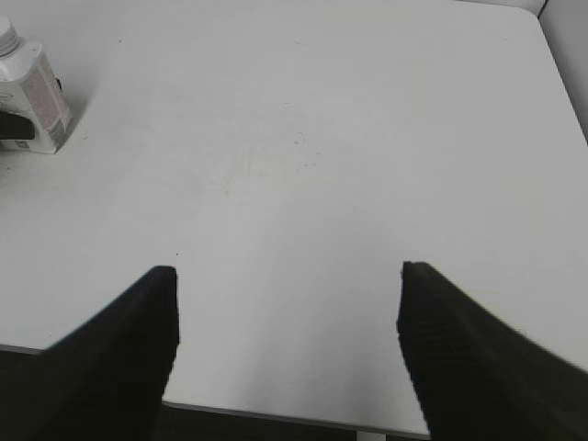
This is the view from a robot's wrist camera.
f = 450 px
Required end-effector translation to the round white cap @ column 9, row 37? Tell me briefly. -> Head 21.8 cm left, 4.5 cm up and 29.0 cm forward.
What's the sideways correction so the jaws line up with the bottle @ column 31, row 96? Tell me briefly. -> Roughly 21.2 cm left for the bottle @ column 31, row 96.
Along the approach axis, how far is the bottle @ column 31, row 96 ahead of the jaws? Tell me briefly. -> Still 29.0 cm.
